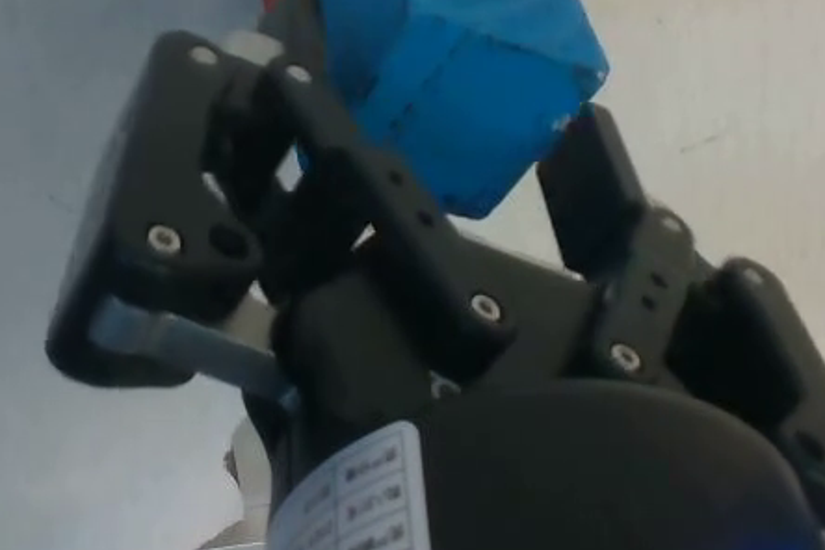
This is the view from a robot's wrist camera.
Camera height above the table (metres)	0.271
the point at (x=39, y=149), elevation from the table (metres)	0.000
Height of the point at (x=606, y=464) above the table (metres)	0.214
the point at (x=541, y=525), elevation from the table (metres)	0.220
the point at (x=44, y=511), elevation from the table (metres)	0.000
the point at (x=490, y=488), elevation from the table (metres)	0.215
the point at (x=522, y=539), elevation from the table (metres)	0.222
